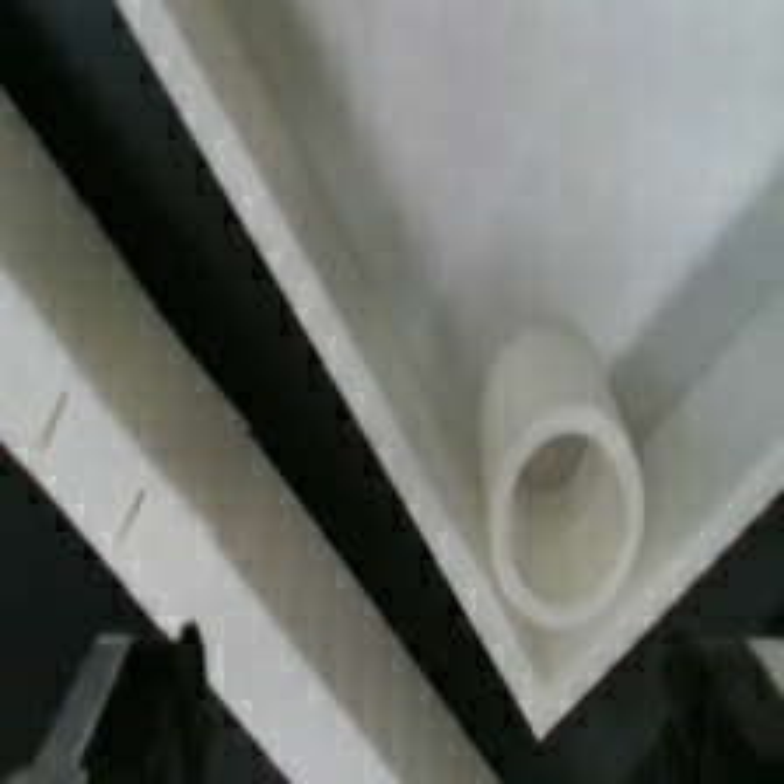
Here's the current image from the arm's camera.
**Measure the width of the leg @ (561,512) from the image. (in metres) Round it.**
0.03

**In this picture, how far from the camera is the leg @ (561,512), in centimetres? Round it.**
15

